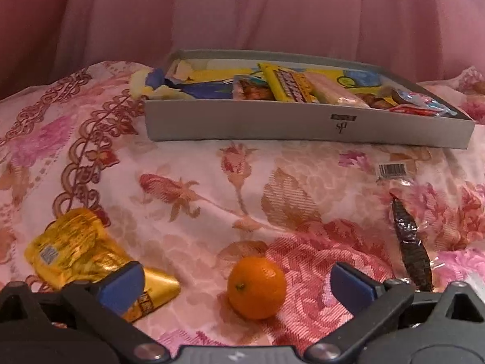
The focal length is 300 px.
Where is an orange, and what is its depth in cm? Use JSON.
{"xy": [257, 293], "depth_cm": 16.4}
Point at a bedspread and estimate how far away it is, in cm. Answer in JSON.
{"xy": [195, 190], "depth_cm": 21.8}
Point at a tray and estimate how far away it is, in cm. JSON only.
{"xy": [307, 128], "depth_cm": 24.4}
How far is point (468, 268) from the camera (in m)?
0.21
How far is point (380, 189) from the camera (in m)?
0.23
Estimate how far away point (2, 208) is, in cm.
19.8
